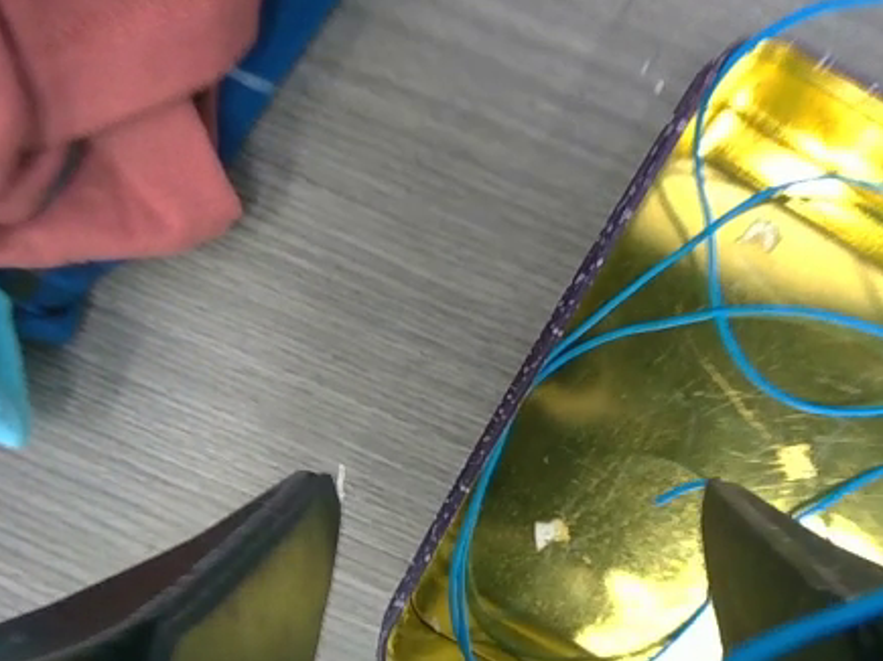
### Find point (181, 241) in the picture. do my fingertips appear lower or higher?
lower

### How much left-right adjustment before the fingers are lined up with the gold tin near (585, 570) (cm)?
right: 1.8

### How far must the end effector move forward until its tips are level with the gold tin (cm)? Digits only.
2.6

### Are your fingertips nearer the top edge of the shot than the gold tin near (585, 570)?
yes

